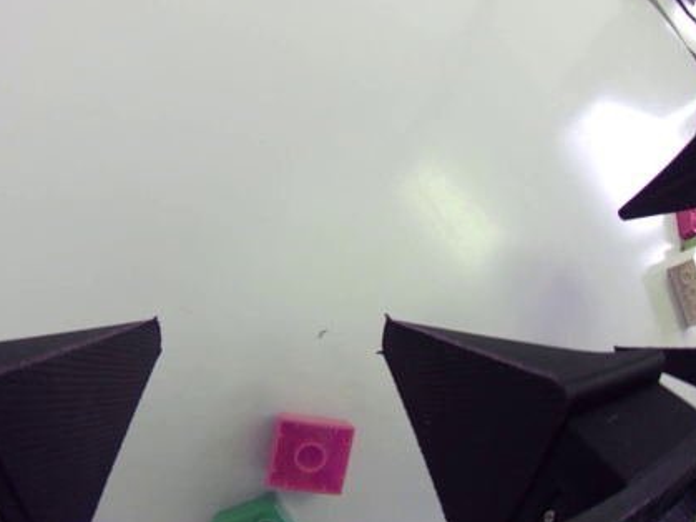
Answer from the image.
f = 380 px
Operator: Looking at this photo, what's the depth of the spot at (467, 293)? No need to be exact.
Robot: Roughly 19 cm
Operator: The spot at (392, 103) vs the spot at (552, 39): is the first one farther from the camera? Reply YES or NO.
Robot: NO
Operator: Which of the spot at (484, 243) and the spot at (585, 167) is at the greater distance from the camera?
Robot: The spot at (585, 167)
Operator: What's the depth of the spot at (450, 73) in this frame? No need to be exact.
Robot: Roughly 23 cm
